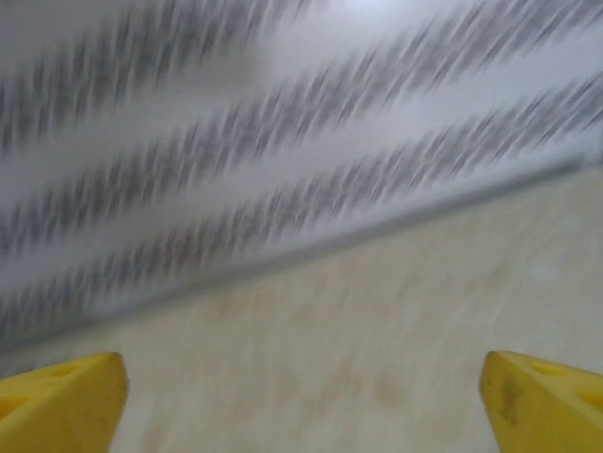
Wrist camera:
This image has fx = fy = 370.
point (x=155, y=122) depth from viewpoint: 46.5 centimeters
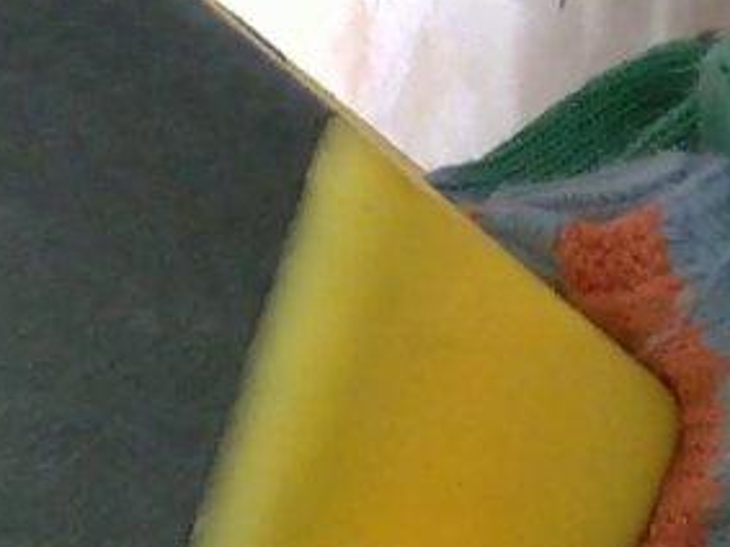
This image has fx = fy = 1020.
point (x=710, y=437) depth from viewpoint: 7.4 centimeters
